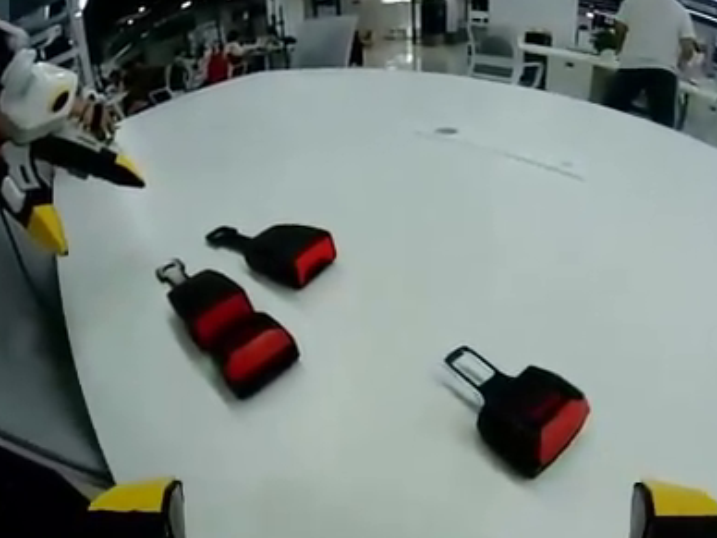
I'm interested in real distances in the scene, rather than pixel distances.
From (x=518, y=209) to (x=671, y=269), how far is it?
0.626ft

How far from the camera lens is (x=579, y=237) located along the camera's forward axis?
37.2 cm

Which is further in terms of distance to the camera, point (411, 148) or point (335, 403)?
point (411, 148)

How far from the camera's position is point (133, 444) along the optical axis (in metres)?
0.212

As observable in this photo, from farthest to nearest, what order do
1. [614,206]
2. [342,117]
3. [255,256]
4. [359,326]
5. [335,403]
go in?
[342,117] > [614,206] > [255,256] > [359,326] > [335,403]

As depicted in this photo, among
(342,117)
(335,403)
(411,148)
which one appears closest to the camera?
(335,403)

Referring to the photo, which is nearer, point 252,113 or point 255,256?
point 255,256

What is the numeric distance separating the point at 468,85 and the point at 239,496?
3.700ft

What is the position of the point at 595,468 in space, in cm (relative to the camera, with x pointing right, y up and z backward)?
(13.4, -11.0, -17.0)

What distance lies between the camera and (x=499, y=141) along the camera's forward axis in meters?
0.638

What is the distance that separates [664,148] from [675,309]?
0.720m

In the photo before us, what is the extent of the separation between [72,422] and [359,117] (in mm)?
711

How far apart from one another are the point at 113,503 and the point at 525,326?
0.276m

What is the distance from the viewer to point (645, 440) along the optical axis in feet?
0.580

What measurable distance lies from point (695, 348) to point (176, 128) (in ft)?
3.734

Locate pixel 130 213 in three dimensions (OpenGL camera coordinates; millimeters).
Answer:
(-357, 97, -537)

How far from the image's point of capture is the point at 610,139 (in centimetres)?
71.2

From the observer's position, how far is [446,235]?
0.385 meters

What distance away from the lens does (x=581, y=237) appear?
0.372 m

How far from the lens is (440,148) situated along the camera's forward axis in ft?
1.974

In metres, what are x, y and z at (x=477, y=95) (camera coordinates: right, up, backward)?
(0.301, 0.468, -0.931)

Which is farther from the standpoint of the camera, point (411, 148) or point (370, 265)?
point (411, 148)

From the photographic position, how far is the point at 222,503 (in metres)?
0.179
